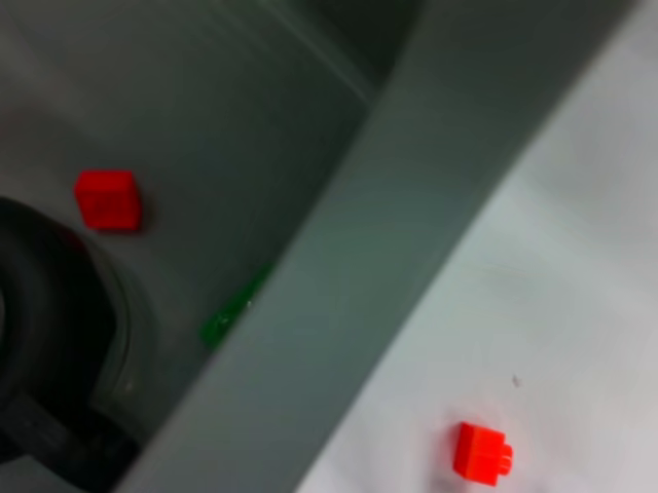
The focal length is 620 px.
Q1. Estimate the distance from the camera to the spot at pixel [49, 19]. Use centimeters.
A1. 21.4

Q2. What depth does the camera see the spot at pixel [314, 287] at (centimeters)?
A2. 4.6

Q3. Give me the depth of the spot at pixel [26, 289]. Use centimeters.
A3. 15.0

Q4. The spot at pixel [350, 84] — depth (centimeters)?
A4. 21.0

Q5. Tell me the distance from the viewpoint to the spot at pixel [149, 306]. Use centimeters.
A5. 19.6

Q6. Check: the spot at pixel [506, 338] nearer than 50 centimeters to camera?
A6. yes

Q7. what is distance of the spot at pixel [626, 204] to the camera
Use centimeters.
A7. 20.7

